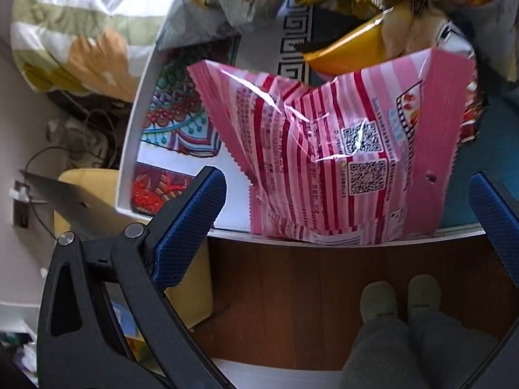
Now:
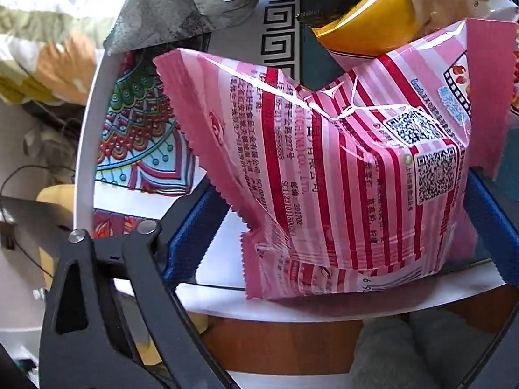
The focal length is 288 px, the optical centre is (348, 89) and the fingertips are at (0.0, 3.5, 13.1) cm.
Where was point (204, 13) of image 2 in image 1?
[233, 24]
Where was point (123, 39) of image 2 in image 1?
[171, 39]
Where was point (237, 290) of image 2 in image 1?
[244, 232]
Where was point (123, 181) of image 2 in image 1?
[164, 143]
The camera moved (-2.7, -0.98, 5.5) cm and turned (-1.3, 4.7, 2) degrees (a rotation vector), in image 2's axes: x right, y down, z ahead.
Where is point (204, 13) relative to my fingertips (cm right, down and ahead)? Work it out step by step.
In image 1: (233, 24)
Lens distortion: too large to triangulate
Depth by eye ≈ 13.8 cm
Right of the camera ≈ -7.8 cm
Down from the camera ≈ -4.1 cm
From the fingertips = (right, down, depth) - fingertips = (-7.8, -4.1, 13.8) - (0.0, 3.5, 13.1) = (-7.8, -7.6, 0.7) cm
Between the fingers? no
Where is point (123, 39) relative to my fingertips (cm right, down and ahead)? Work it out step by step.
In image 1: (171, 39)
Lens distortion: too large to triangulate
Depth by eye ≈ 13.0 cm
Right of the camera ≈ -13.3 cm
Down from the camera ≈ -2.9 cm
From the fingertips = (right, down, depth) - fingertips = (-13.3, -2.9, 13.0) - (0.0, 3.5, 13.1) = (-13.3, -6.4, -0.1) cm
Between the fingers? no
